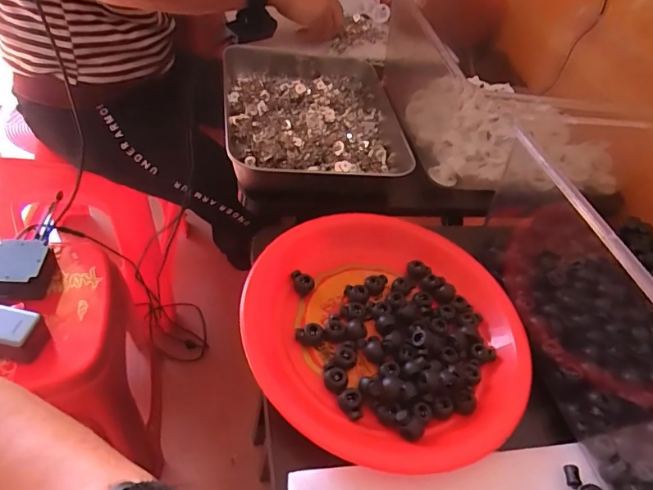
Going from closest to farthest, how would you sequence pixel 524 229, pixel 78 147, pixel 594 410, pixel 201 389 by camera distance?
pixel 594 410 < pixel 524 229 < pixel 78 147 < pixel 201 389

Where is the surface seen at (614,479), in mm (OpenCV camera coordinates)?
(201, 165, 319)

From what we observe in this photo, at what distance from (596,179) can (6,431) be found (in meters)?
0.614

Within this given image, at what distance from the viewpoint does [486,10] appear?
0.767 m

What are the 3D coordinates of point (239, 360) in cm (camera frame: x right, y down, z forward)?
(-21.9, 29.0, 115.0)

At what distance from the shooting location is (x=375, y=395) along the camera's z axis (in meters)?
0.327

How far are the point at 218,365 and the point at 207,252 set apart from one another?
0.380 meters

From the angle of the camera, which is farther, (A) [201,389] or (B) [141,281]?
(A) [201,389]

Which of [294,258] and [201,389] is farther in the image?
[201,389]

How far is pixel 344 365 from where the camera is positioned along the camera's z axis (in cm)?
34.8

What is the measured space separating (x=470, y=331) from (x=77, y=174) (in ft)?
2.422

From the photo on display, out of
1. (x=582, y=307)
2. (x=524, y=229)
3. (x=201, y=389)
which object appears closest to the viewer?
(x=582, y=307)

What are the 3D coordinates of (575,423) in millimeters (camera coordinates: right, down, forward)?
(188, 135, 343)

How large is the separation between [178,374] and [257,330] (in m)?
0.879

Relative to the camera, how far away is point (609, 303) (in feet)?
1.256

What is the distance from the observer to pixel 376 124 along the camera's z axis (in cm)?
57.0

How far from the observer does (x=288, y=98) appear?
56.5 centimetres

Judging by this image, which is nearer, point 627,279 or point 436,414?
point 436,414

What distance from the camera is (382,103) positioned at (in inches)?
23.45

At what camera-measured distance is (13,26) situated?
0.665 m

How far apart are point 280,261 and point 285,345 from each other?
0.247 feet

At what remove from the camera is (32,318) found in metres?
0.614

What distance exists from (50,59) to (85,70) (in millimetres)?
48
